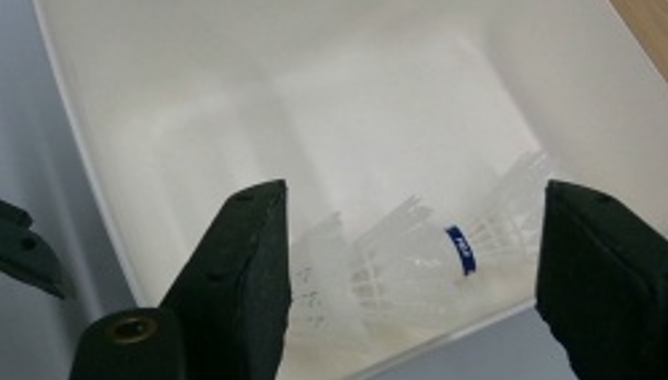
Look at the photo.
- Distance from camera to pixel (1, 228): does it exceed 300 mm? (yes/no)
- no
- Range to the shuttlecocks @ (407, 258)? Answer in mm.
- 261 mm
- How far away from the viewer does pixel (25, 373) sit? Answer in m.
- 0.246 m
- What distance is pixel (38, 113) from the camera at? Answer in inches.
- 11.6 in
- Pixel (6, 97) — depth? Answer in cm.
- 29.4 cm
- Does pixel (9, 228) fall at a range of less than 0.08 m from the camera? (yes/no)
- no
